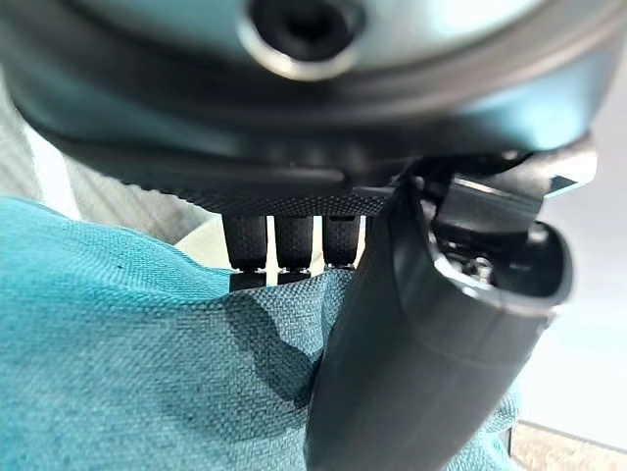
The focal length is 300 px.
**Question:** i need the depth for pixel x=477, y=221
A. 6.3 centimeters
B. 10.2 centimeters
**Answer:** A

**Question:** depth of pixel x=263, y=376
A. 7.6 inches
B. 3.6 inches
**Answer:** B

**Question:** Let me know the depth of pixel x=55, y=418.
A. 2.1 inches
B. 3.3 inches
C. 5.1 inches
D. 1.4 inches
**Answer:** B

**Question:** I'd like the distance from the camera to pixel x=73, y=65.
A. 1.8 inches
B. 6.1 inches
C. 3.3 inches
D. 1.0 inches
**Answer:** A

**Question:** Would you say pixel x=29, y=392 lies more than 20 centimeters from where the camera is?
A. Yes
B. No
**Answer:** B

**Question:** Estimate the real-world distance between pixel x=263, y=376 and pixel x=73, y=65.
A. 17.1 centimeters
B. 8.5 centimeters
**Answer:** B

